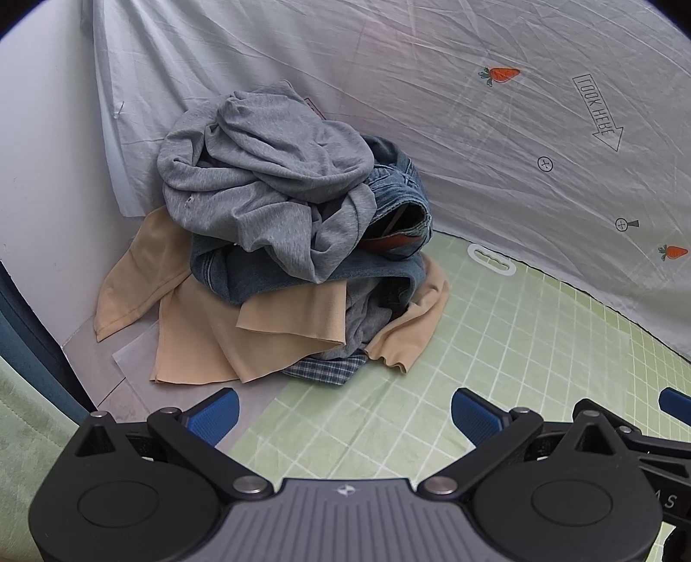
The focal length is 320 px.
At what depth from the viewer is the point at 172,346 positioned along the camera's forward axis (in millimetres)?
376

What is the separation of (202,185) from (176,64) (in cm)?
20.1

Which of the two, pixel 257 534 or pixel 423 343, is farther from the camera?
pixel 423 343

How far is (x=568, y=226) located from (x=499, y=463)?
60.5 centimetres

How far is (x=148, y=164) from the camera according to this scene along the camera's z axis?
31.9 cm

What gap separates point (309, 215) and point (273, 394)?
0.202 meters

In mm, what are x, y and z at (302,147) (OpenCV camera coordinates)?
(-50, -199, 344)

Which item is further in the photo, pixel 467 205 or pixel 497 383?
pixel 467 205

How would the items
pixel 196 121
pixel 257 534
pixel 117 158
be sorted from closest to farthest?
pixel 257 534 → pixel 117 158 → pixel 196 121

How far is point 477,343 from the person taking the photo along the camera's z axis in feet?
1.391

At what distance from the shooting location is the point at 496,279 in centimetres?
51.7

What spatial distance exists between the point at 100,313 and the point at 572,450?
0.545 meters

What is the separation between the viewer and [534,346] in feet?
1.400

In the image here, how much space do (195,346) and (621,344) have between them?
0.709 m

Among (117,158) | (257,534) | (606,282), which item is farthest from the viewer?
(606,282)

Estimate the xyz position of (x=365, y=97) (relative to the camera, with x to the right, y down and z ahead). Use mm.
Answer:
(36, -383, 473)

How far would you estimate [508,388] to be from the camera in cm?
37.8

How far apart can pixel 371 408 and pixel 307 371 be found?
84mm

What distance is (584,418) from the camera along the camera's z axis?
0.077m

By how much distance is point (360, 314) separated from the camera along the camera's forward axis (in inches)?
14.98

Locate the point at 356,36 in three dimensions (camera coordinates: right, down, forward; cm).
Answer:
(1.9, -46.0, 38.6)

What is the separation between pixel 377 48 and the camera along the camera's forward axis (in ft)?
1.325

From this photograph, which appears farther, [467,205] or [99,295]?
[467,205]
